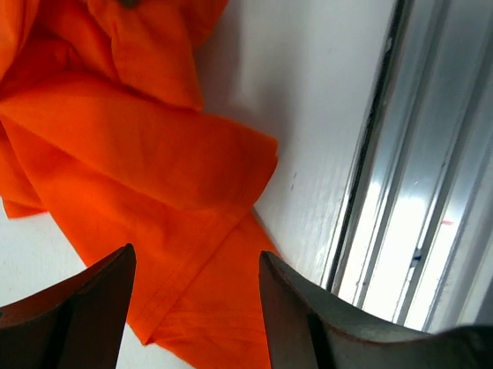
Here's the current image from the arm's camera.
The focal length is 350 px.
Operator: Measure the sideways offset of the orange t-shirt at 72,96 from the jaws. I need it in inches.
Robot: left 2.9 in
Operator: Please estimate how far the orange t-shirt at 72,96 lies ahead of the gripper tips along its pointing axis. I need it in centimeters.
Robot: approximately 9.7 cm
